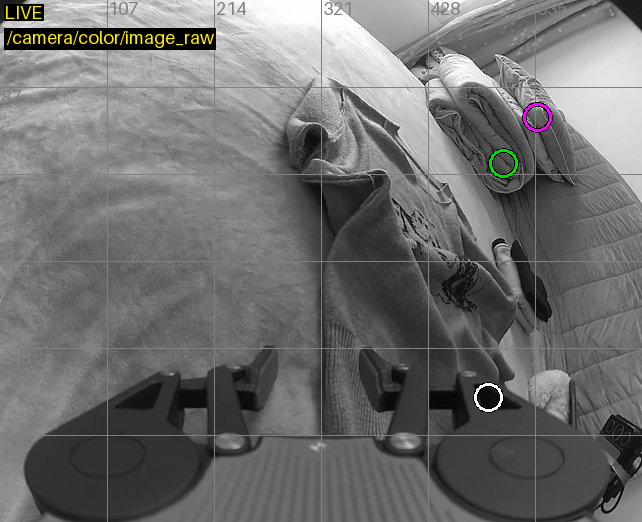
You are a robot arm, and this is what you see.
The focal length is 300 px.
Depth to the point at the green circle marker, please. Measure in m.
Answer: ~0.91 m
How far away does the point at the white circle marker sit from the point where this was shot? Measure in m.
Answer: ~0.08 m
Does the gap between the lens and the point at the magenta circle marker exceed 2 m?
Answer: nope
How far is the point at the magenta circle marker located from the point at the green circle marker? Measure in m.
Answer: ~0.24 m
